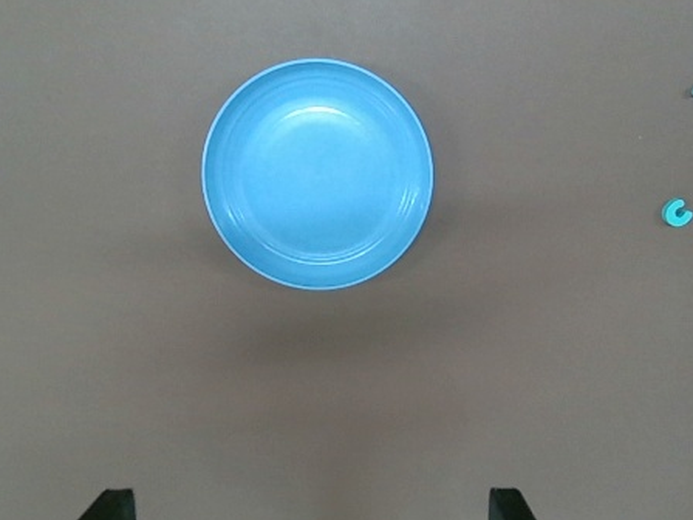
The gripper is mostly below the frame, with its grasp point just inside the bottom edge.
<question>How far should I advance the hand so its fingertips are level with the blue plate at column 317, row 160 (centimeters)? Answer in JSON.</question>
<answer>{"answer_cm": 37.3}</answer>
